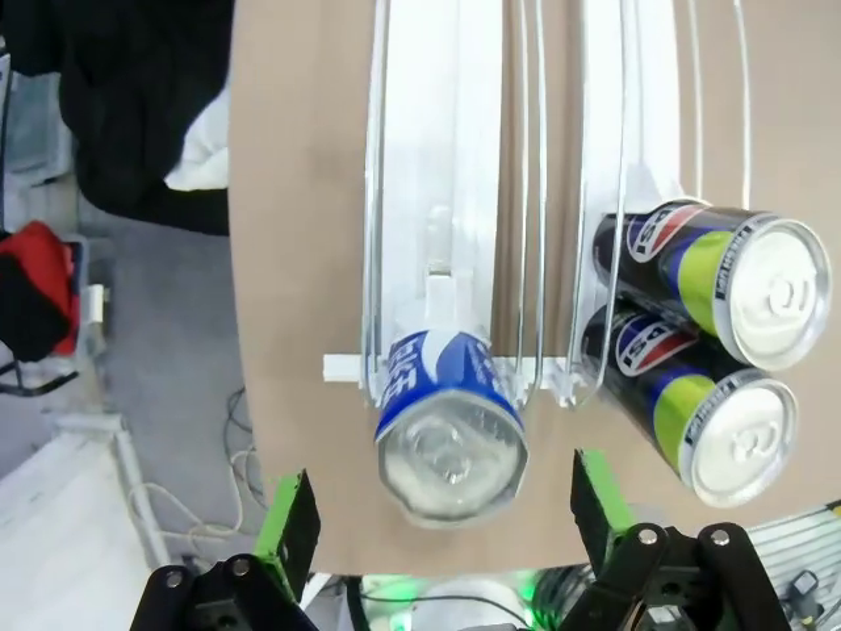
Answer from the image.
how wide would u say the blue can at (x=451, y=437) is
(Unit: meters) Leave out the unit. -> 0.046
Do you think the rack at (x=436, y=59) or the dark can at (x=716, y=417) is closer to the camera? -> dark can
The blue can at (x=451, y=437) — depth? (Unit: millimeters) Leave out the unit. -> 151
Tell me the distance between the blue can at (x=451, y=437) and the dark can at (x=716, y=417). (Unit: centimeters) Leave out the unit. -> 9.6
